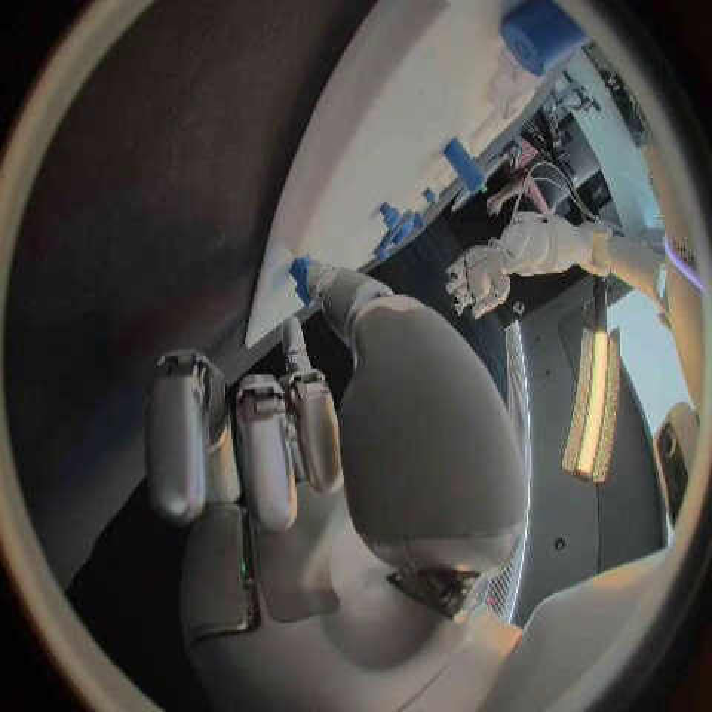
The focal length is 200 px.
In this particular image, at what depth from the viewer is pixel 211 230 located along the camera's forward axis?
0.063 meters

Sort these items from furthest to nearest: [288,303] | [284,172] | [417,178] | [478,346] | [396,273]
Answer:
[478,346] > [396,273] > [288,303] > [417,178] > [284,172]

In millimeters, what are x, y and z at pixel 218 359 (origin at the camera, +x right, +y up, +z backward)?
(-117, -2, -156)

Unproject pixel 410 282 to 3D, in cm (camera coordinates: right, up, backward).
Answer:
(40.8, 41.0, -131.0)

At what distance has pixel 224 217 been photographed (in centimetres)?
6.4

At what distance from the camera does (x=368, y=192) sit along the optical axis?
3.81 inches

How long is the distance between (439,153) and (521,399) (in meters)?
2.349

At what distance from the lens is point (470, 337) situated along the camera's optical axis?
1608mm

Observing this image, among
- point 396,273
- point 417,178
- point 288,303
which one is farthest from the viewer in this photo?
point 396,273

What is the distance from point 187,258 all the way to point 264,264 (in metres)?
0.048

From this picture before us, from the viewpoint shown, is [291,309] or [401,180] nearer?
[401,180]

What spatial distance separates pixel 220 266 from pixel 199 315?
0.096 feet

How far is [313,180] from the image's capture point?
0.068 metres

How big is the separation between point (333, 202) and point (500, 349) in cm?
273.5

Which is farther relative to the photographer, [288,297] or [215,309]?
[288,297]

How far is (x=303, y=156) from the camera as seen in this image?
0.211 feet

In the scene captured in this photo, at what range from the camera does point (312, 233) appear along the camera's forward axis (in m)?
0.089

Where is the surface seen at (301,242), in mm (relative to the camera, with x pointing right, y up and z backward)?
(-23, 43, -88)

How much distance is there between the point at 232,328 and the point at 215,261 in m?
0.070

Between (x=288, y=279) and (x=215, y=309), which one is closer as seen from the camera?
(x=215, y=309)

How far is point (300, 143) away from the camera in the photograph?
2.45 inches

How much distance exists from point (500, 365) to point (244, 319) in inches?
98.99

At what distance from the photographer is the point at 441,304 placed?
1453 mm
